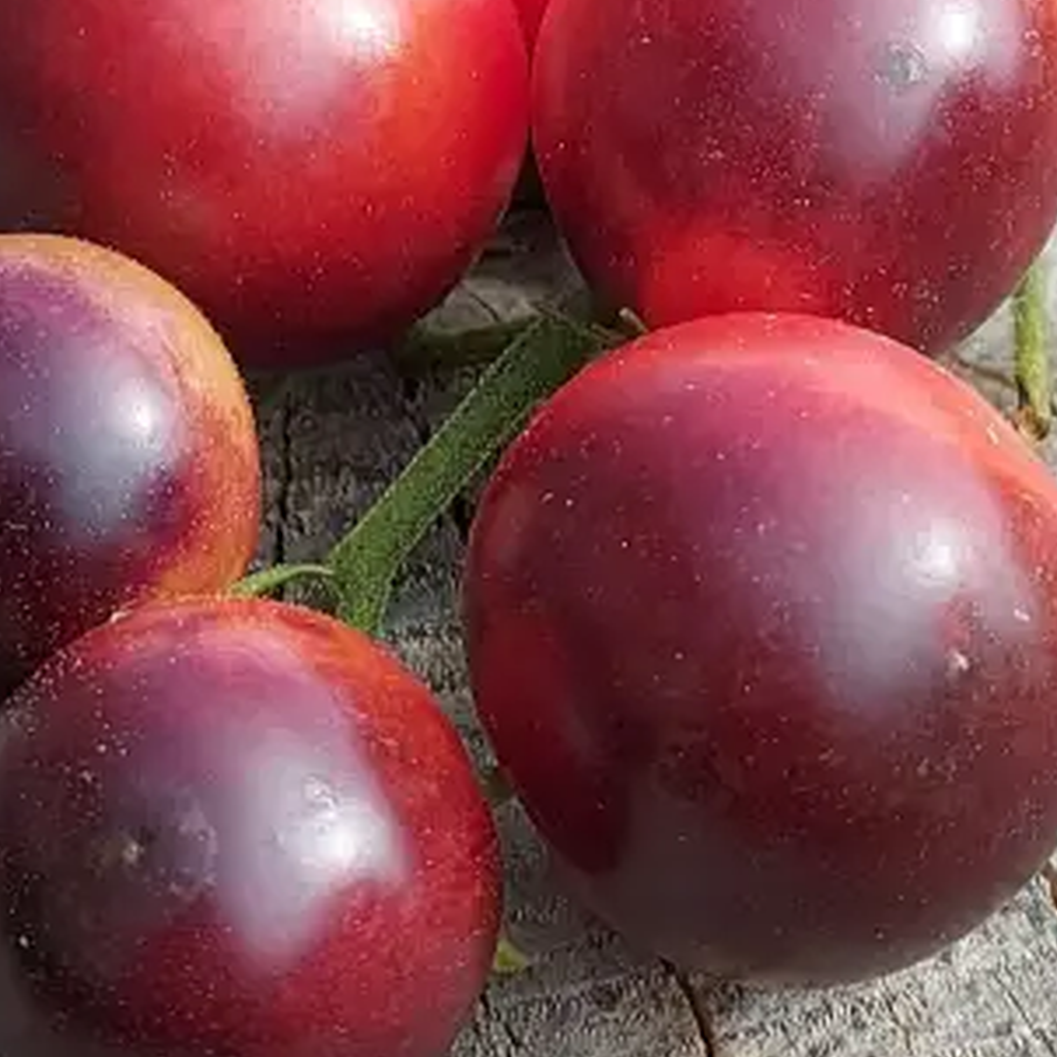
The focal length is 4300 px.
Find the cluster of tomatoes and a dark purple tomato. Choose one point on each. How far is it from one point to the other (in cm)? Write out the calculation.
Cluster of tomatoes: at (666, 509), depth ≈ 21.9 cm
Dark purple tomato: at (789, 645), depth ≈ 21.6 cm
Gap in the image plane ≈ 0.9 cm
Depth gap = 21.9 - 21.6 = 0.3 cm
Distance = √(gap in the image plane² + depth gap²) = √(0.9² + 0.3²) = 0.9 cm
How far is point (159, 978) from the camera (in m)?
0.212
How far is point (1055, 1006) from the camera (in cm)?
23.7
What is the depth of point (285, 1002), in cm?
21.3
